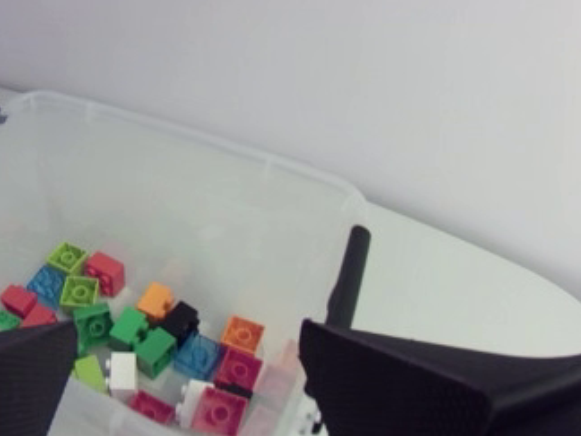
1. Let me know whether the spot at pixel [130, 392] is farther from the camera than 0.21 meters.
Yes.
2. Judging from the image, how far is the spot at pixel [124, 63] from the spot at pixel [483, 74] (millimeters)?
477 millimeters.
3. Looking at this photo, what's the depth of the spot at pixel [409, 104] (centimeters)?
47 centimeters.
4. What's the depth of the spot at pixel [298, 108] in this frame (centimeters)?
51 centimeters.
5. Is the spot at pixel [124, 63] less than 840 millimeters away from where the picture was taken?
Yes.
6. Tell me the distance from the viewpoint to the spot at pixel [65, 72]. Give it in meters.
0.56 meters.
